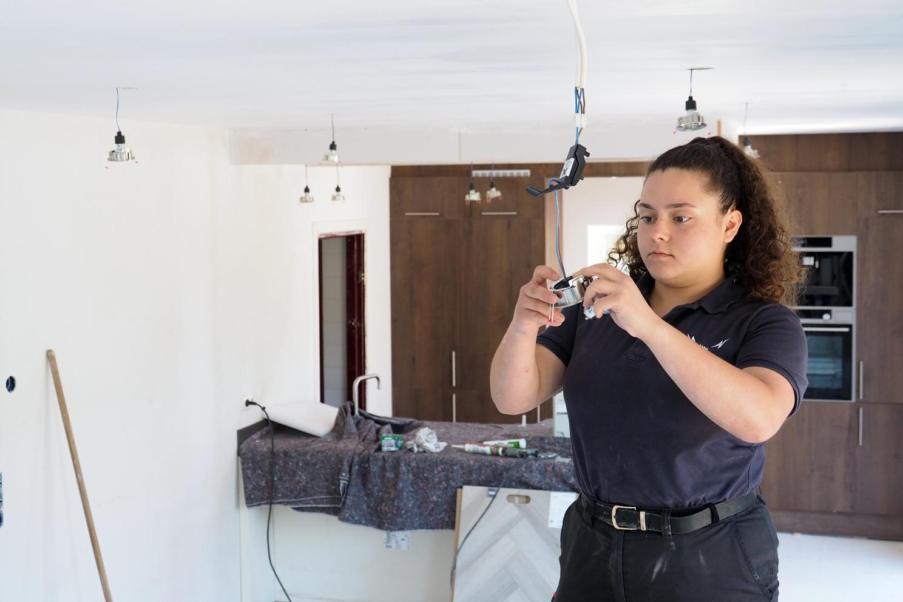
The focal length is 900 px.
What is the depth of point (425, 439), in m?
4.102
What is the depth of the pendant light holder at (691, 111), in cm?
262.9
